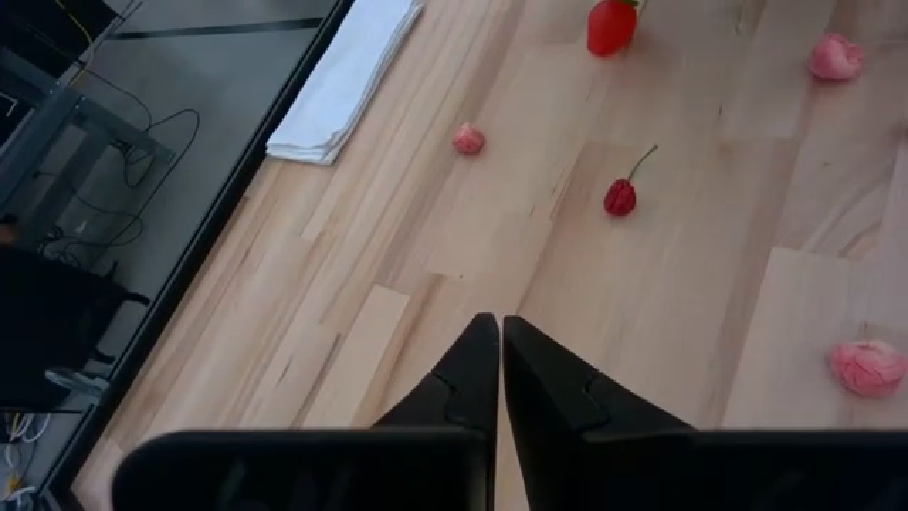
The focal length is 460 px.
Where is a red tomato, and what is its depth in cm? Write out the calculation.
Location: (613, 33)
Edge pixels: (588, 28), (634, 28)
Span in pixels = 634 - 588 = 46 px
Physical span ≈ 3.8 cm
Depth = focal length * physical span / span in pixels = 460 * 3.8 / 46 = 38.0 cm
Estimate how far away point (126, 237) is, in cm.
249.7
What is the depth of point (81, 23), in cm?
378.5
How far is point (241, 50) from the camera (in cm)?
284.3
